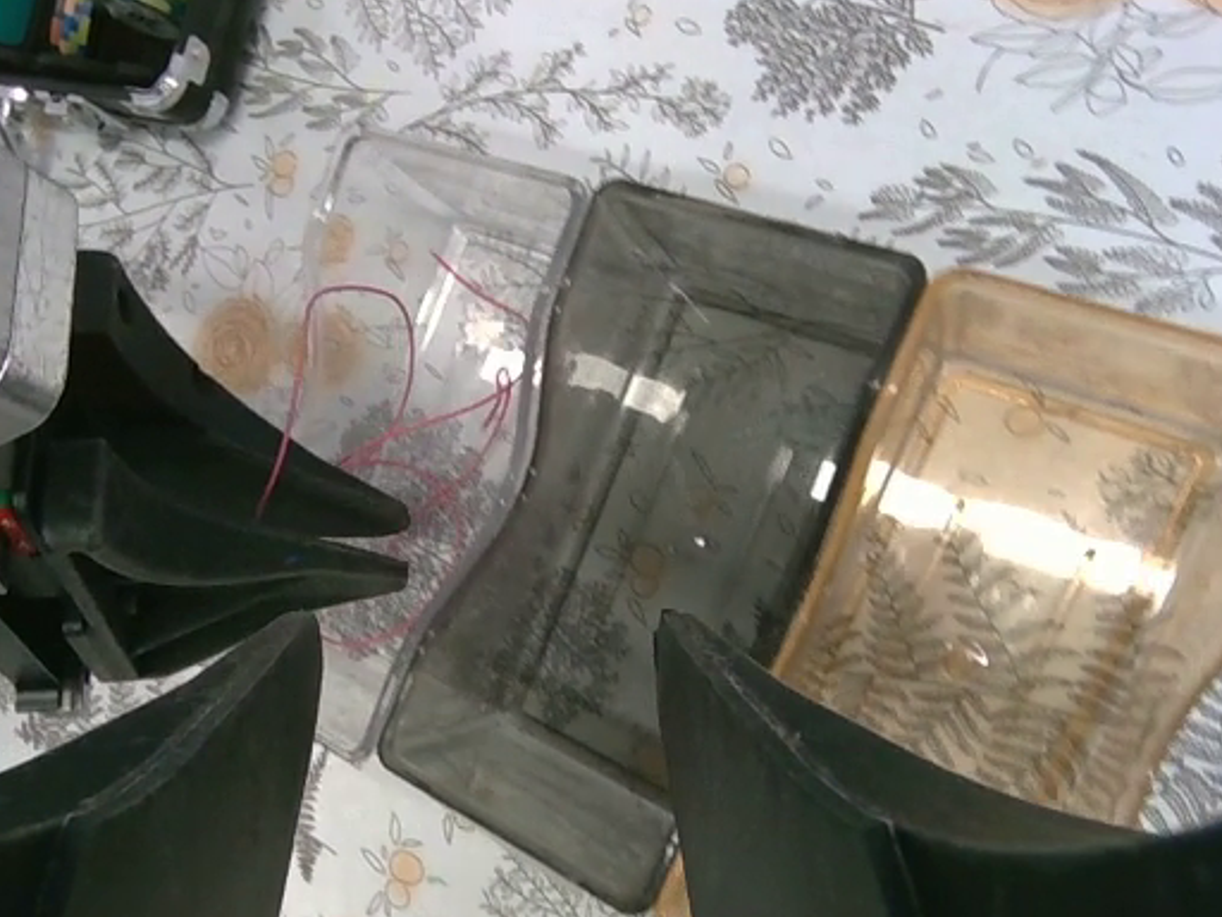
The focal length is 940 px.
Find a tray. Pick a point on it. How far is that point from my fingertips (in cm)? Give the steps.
Where the fingertips would meet: at (486, 635), depth ≈ 14.9 cm
Tray: at (719, 335), depth ≈ 27.9 cm
Forward = object depth - fingertip depth = 27.9 - 14.9 = 13.0 cm
Right of the fingertips ≈ 6.8 cm
Down from the fingertips ≈ -7.2 cm
Total distance = √(forward² + right² + down²) = √(13.0² + 6.8² + (-7.2)²) = 16.3 cm
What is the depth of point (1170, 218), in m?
0.234
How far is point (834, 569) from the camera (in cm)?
26.1
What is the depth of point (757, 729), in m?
0.095
